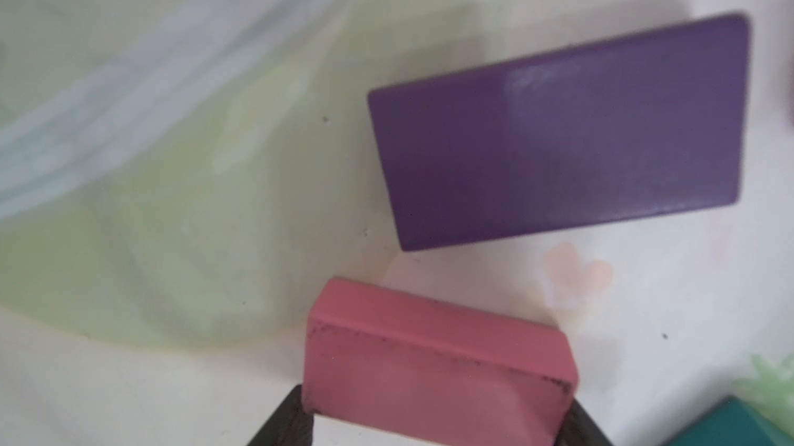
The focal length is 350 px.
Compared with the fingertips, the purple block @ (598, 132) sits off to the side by 2.8 centimeters to the right.
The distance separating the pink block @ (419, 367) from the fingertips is 2.7 centimeters.
